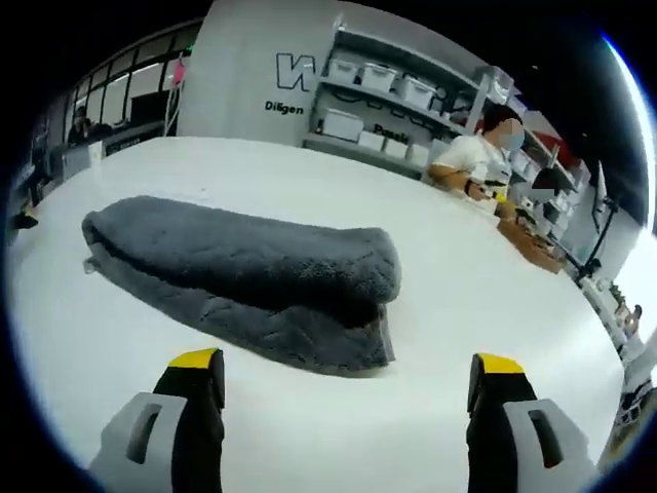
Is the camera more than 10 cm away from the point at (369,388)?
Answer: yes
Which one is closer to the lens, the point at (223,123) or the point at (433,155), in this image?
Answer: the point at (433,155)
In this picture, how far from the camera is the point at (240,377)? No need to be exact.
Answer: ~13 cm
